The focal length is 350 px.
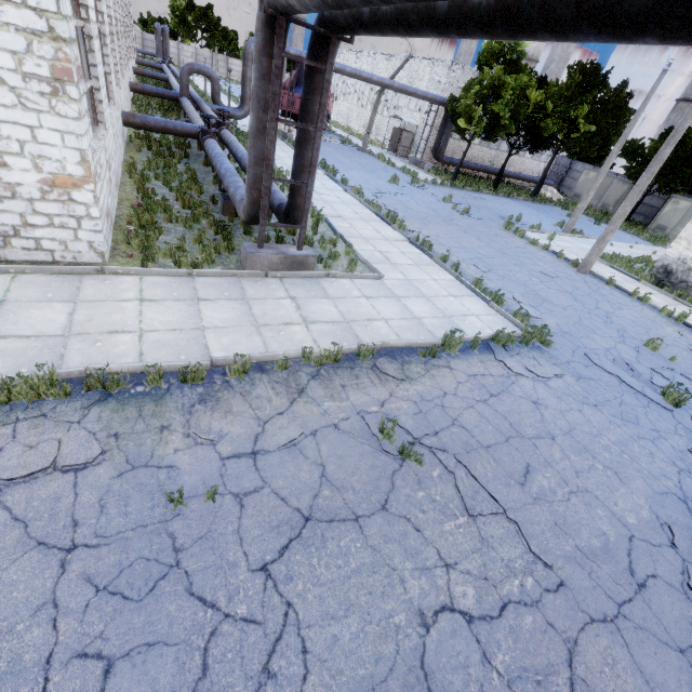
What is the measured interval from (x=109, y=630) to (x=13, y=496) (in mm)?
1774

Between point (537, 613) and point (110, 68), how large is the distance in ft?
57.4

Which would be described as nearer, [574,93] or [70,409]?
[70,409]

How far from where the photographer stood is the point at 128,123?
1438 cm

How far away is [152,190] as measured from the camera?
11062 millimetres

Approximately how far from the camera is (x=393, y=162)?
27.9 m

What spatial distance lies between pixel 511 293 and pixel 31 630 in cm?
1262

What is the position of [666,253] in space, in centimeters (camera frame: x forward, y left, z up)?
(1642, -1522, 439)

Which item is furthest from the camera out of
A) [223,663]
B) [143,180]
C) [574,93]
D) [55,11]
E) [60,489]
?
[574,93]

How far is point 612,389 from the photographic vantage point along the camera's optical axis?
8.11m

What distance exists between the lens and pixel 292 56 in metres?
6.30

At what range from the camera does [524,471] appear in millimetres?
5461

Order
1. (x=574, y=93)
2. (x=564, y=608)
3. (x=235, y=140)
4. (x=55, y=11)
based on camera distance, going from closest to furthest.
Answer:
(x=564, y=608), (x=55, y=11), (x=235, y=140), (x=574, y=93)

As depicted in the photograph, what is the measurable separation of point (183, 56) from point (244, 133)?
63002mm

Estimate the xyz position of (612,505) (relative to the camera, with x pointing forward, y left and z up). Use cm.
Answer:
(533, -411, -246)

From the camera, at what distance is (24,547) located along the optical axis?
3.26 metres

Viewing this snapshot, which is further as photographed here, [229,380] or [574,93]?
[574,93]

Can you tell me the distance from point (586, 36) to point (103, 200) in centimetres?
857

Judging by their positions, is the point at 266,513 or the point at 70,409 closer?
the point at 266,513

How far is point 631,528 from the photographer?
200 inches

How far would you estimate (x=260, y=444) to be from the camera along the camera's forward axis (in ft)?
15.5

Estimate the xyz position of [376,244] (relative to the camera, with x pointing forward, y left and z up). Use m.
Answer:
(12.28, -1.09, 3.59)

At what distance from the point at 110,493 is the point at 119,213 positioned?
334 inches
